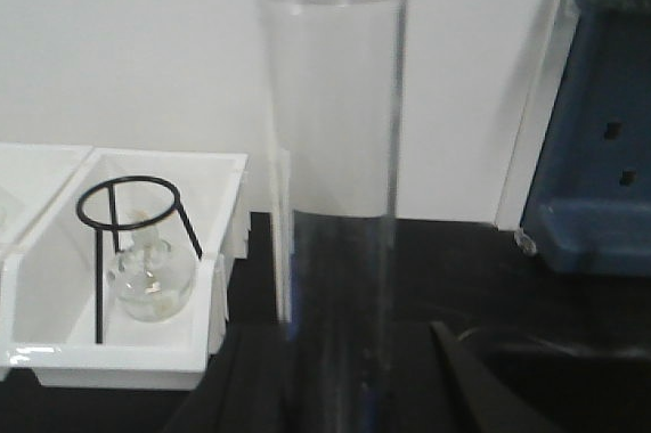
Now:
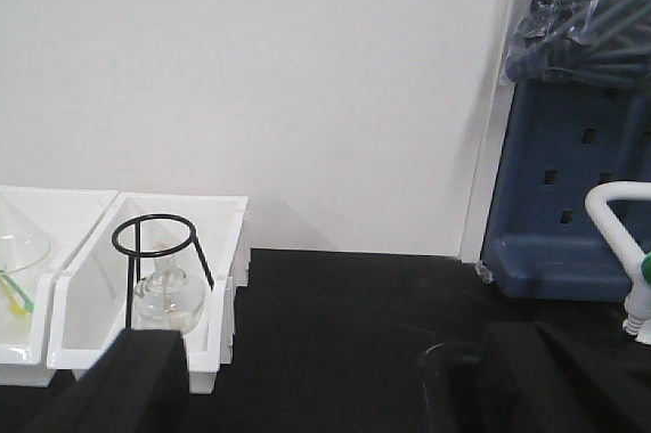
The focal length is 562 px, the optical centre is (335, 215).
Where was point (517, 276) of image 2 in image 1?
[568, 248]
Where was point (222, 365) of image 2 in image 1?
[211, 356]
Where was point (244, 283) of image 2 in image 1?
[243, 254]
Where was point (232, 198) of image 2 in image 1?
[227, 156]
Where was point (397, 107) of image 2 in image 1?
[428, 43]
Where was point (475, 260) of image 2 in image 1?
[515, 227]
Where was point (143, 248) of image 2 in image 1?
[117, 218]
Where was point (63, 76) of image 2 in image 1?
[21, 4]
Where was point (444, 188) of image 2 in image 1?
[480, 143]
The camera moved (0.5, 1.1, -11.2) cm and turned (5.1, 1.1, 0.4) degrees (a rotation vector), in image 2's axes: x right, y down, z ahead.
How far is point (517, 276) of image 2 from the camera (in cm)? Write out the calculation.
Same point in image 1: (568, 248)
Lens distortion: small
Corrected for the turn = (568, 248) rotated by (-5.1, -1.1, -0.4) degrees = (558, 297)
Parallax in x = 558 - 517 = 41 px
Pixels from centre = 558 - 335 = 223 px
Depth = (focal length × move right - pixels from centre × move ahead) / parallax = (562 × 0.5 - 223 × (-11.2)) / 41 = (281 - (-2497.6)) / 41 = 2778.6 / 41 = 67.8 cm
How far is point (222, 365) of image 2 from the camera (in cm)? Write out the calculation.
Same point in image 1: (211, 356)
Lens distortion: small
Corrected for the turn = (211, 356) rotated by (-5.1, -1.1, -0.4) degrees = (197, 412)
Parallax in y = 412 - 365 = 47 px
Pixels from centre = 412 - 215 = 197 px
Depth = (focal length × move down - pixels from centre × move ahead) / parallax = (562 × 1.1 - 197 × (-11.2)) / 47 = (618.2 - (-2206.4)) / 47 = 2824.6 / 47 = 60.1 cm
